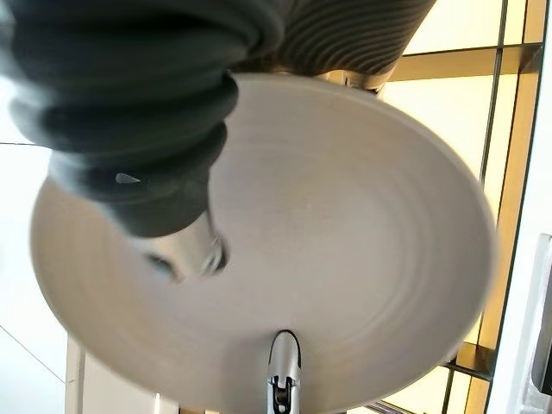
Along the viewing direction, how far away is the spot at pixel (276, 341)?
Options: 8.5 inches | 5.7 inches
5.7 inches
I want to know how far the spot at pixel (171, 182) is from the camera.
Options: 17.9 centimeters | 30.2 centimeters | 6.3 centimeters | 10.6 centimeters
6.3 centimeters
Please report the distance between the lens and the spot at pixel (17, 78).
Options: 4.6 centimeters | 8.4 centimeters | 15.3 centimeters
4.6 centimeters
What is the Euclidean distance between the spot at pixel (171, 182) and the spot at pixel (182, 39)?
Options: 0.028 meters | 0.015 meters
0.028 meters
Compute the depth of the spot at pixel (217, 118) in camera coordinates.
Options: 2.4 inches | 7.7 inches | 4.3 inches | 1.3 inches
2.4 inches
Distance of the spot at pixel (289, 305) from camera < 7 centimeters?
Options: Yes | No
No
